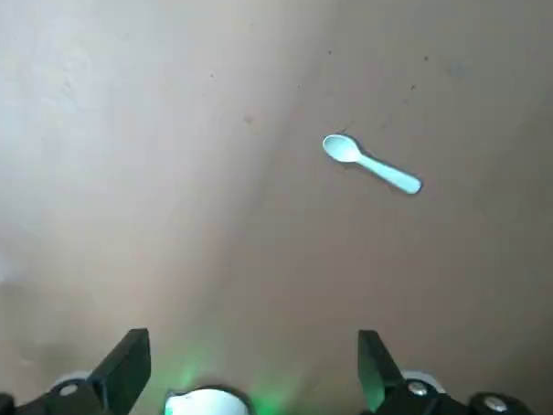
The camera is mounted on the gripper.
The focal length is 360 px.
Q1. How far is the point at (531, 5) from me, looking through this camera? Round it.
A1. About 17 inches.

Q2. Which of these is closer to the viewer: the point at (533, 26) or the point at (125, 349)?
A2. The point at (125, 349).

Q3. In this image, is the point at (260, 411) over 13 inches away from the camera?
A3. Yes.

